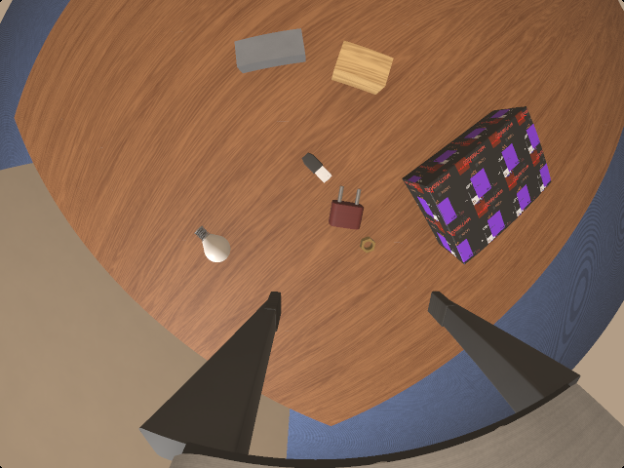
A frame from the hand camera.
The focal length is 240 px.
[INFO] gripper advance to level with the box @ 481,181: 0.063 meters
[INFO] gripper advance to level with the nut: 0.137 meters
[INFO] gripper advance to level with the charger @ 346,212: 0.113 meters
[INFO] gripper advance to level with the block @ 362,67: 0.076 meters
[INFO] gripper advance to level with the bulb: 0.112 meters
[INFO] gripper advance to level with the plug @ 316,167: 0.116 meters
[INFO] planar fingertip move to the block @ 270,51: 0.072 meters left, 0.218 meters up
